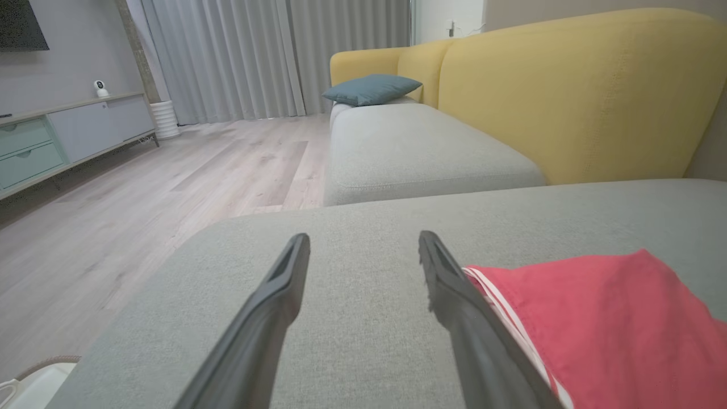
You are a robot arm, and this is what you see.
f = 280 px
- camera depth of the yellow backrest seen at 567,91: 0.64 m
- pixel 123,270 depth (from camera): 0.97 m
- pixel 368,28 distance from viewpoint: 3.22 m
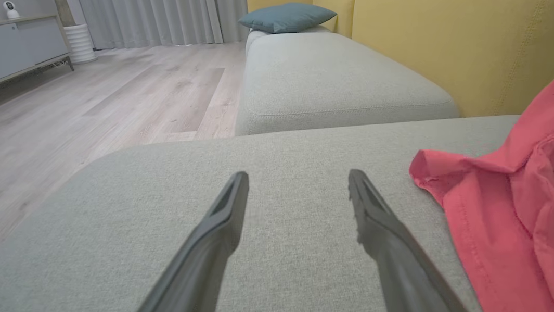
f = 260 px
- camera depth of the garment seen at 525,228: 0.19 m
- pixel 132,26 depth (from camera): 3.31 m
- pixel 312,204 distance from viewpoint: 0.26 m
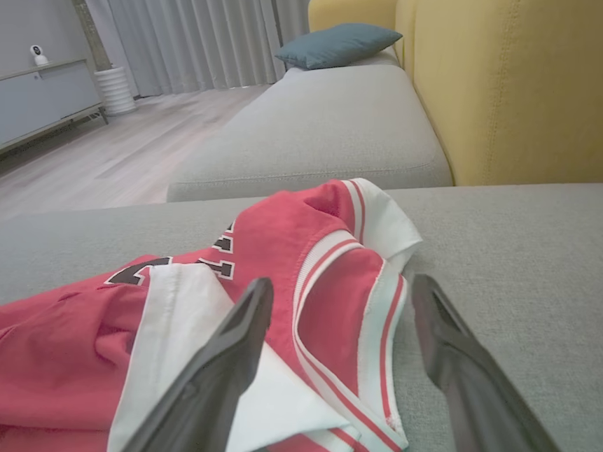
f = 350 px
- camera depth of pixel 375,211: 0.28 m
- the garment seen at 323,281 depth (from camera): 0.22 m
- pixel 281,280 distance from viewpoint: 0.23 m
